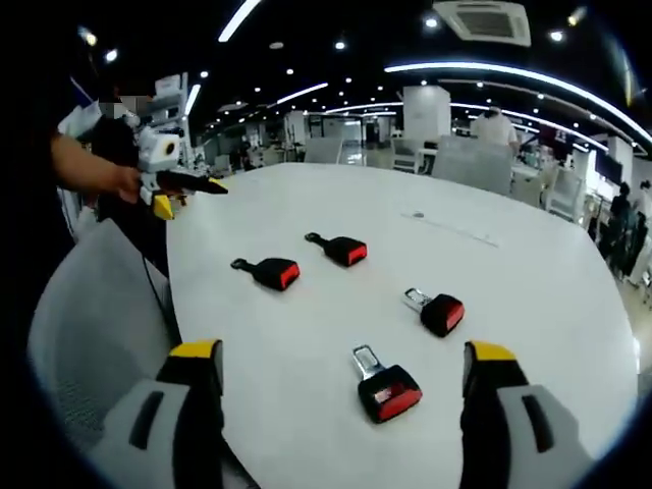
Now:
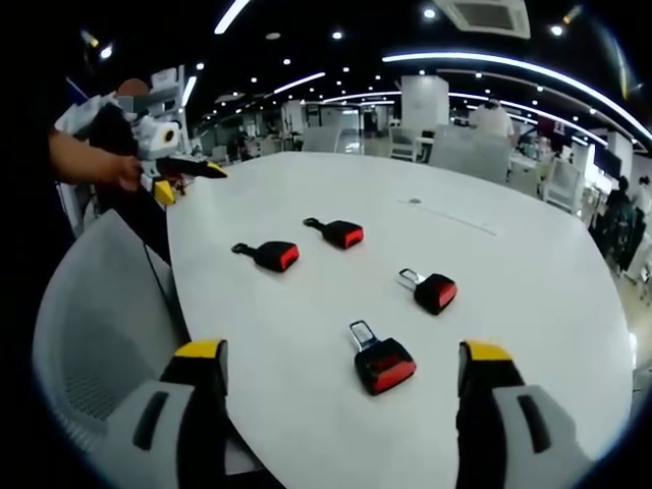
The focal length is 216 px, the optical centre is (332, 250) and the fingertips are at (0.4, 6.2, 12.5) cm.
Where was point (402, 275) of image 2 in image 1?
[408, 295]
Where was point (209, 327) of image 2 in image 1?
[205, 335]
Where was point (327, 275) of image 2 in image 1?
[329, 294]
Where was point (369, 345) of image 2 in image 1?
[373, 372]
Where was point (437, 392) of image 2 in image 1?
[443, 419]
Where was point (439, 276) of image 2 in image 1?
[447, 297]
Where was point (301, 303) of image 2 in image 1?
[302, 324]
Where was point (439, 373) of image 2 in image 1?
[445, 399]
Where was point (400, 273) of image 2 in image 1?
[406, 293]
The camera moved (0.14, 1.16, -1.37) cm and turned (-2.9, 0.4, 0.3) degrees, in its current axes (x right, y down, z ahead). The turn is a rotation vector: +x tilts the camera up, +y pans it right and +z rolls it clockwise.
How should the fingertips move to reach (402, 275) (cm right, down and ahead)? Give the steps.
Same point in image 1: (408, 295)
Lens distortion: small
With the camera's turn undone = (408, 295) rotated by (2.9, -0.4, -0.3) degrees = (406, 283)
Shift in y = 283 − 275 = 8 px, too small to triangulate
Depth by eye ≈ 30.8 cm
Right of the camera ≈ 10.5 cm
Down from the camera ≈ 3.7 cm
Offset = (right, down, depth) − fingertips = (10.5, 3.7, 30.8) − (0.4, 6.2, 12.5) = (10.1, -2.5, 18.3) cm
Between the fingers? no
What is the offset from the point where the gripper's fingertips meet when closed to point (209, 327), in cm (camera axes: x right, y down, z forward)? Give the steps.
Same point in image 1: (205, 335)
Lens distortion: too large to triangulate
Depth by eye ≈ 24.9 cm
Right of the camera ≈ -17.0 cm
Down from the camera ≈ 10.7 cm
Offset = (right, down, depth) − fingertips = (-17.0, 10.7, 24.9) − (0.4, 6.2, 12.5) = (-17.4, 4.5, 12.4) cm
Between the fingers? no
